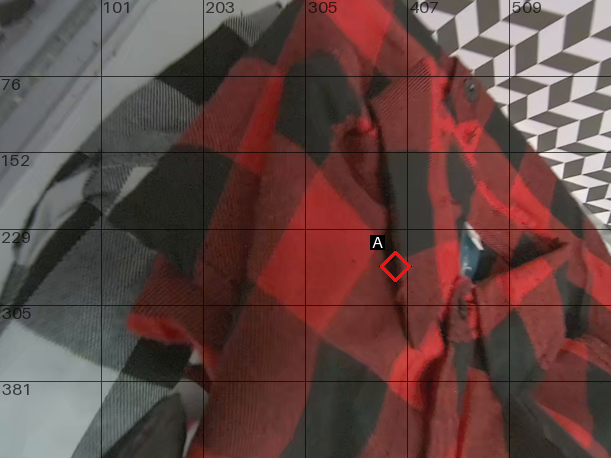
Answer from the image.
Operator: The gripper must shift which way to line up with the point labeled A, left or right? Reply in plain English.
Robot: Looks like right.
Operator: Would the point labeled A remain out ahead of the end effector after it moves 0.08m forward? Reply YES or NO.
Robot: NO
